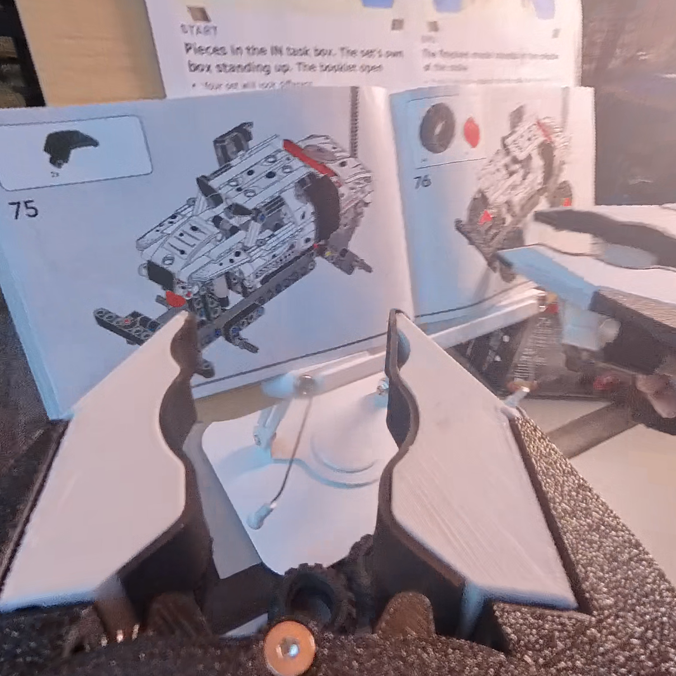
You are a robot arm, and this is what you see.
From this vantage point, how far off is the spot at pixel (290, 424)?
=> Judging by eye, the spot at pixel (290, 424) is 0.413 m from the camera.
Measure the straight-line distance from the spot at pixel (544, 504) to the spot at pixel (279, 344).
=> The vector from the spot at pixel (544, 504) to the spot at pixel (279, 344) has a length of 0.161 m.
The spot at pixel (544, 504) and the spot at pixel (279, 344): which of them is farther from the lens?
=> Looking at the spot at pixel (544, 504) and the spot at pixel (279, 344), the one further back is the spot at pixel (279, 344).
Does the camera see the spot at pixel (6, 567) from a shorter distance than the spot at pixel (88, 382)?
=> yes
Give me the range from the camera to the spot at pixel (295, 227).
=> From the viewpoint of this photo, the spot at pixel (295, 227) is 0.218 m away.
Estimate depth: the spot at pixel (217, 9).
=> From the lens, the spot at pixel (217, 9) is about 0.196 m away.
Could you tell me how far apart the spot at pixel (290, 424) and the spot at pixel (295, 227) really are?
=> Measured in 3D, the distance from the spot at pixel (290, 424) to the spot at pixel (295, 227) is 0.238 m.
Give the 3D distance separating the spot at pixel (217, 9) and the spot at pixel (6, 567).
=> Going straight from the spot at pixel (217, 9) to the spot at pixel (6, 567) covers 0.219 m.
